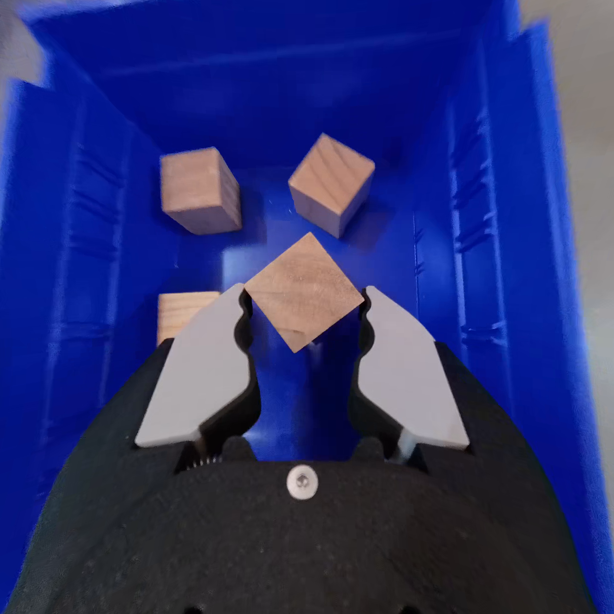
Guess how far the wooden cube at (303, 289) is from the lens. In mm, please. Return JSON.
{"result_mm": 114}
what depth is point (412, 526) at
In mm, please. Return JSON.
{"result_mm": 44}
Looking at this photo, what's the depth of point (59, 314)? In mm, please. Return JSON.
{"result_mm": 124}
If I'm looking through this camera, how far away is point (247, 307)? In mm, please. Return JSON.
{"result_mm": 124}
How far does point (419, 23) lie from the point of view of this shot? In mm, please. Return JSON.
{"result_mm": 115}
Depth of point (496, 300) from the viewer? In mm, please. Return JSON.
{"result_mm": 107}
What's the depth of point (59, 361) in this frame? In mm, please. Return JSON.
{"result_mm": 124}
